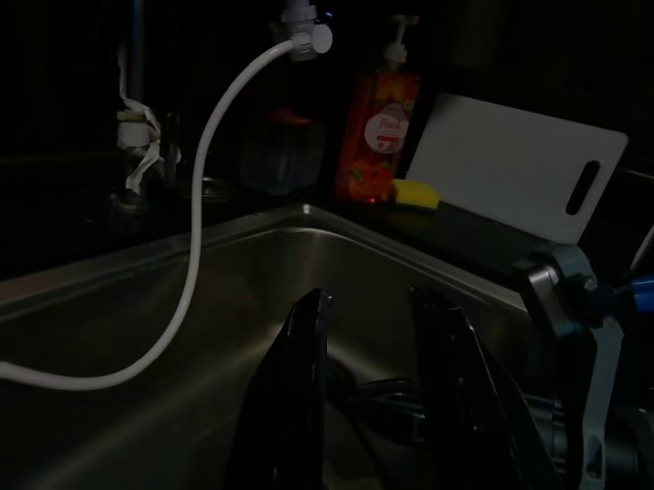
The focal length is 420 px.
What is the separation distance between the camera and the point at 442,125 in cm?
74.5

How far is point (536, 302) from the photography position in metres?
0.211

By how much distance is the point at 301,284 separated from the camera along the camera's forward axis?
2.025ft

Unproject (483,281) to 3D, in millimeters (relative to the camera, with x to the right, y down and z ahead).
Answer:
(197, 49, 534)

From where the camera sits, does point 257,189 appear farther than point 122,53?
Yes

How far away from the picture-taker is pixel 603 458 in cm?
20.1

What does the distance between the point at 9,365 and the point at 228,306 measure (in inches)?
10.03

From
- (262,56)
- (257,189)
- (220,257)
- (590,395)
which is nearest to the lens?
(590,395)

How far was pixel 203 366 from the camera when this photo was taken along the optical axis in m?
0.515

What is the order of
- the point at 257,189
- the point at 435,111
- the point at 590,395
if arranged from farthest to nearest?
the point at 435,111
the point at 257,189
the point at 590,395

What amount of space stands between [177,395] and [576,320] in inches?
17.04

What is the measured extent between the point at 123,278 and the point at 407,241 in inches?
14.26

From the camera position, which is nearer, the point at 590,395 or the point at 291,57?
the point at 590,395

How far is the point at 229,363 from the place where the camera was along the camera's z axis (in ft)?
1.772

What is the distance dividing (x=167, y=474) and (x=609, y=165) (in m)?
0.700

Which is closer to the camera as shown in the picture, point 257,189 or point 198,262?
point 198,262

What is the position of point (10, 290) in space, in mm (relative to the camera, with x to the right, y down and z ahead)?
(-252, 37, 322)

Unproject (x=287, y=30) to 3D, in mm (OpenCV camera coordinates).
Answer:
(-46, -222, 428)

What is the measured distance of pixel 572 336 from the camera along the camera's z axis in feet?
0.672

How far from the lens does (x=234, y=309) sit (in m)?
0.543

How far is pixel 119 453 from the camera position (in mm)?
411

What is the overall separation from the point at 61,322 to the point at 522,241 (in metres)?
0.609

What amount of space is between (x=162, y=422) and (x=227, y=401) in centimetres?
7.7
